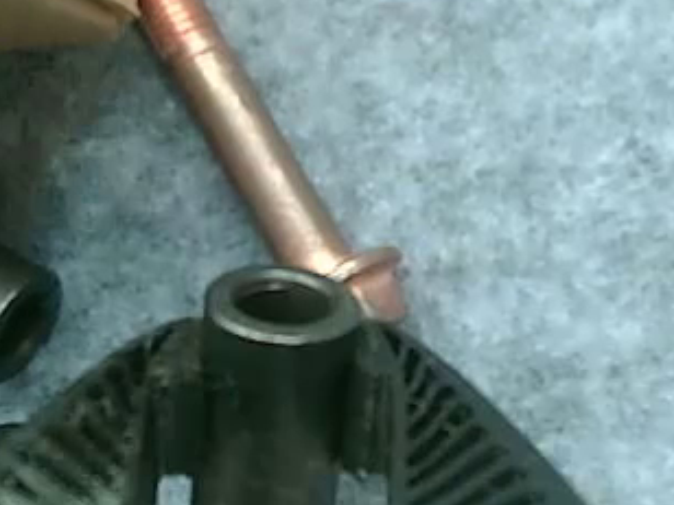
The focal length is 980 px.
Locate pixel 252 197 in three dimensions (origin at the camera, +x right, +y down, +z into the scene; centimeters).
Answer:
(-1.2, -0.8, 13.6)

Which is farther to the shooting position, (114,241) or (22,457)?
(114,241)

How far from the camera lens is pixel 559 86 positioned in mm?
133

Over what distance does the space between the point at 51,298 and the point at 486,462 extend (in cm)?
7.6

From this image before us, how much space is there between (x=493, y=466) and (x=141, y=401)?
0.037 metres

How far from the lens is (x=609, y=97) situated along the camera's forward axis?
131mm

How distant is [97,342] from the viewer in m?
0.150

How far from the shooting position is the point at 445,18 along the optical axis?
136mm

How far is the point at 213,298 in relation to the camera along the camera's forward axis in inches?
4.46

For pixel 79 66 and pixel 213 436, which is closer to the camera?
pixel 213 436

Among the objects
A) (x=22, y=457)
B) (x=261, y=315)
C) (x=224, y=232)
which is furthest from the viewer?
(x=224, y=232)

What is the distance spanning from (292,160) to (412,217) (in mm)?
19

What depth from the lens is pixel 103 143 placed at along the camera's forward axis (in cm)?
14.9

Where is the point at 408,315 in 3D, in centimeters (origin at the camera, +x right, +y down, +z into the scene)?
(1.0, 0.9, 13.8)

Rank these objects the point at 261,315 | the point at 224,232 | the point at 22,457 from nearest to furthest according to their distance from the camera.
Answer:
the point at 22,457
the point at 261,315
the point at 224,232

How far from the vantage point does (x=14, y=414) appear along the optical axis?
0.154 metres

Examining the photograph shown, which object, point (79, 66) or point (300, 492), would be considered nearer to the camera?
point (300, 492)

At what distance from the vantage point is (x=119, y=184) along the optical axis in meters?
0.148

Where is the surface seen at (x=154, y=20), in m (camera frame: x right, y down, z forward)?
(-0.026, -0.033, 0.140)

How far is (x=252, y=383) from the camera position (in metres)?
0.110

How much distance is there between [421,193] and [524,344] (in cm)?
2.5

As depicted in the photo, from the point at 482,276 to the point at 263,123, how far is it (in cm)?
3.7
